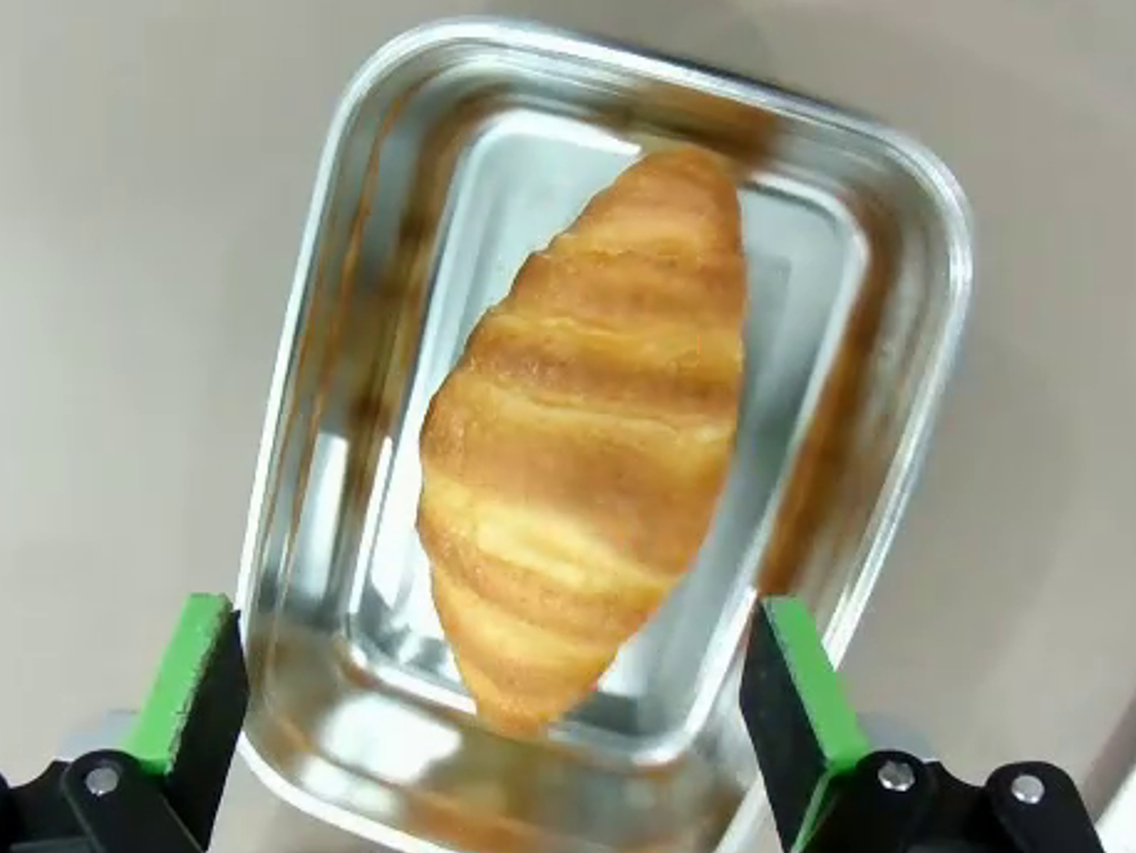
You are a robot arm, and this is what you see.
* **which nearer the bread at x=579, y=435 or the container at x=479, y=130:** The bread
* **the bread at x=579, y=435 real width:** 56 mm
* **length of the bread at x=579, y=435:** 113 mm
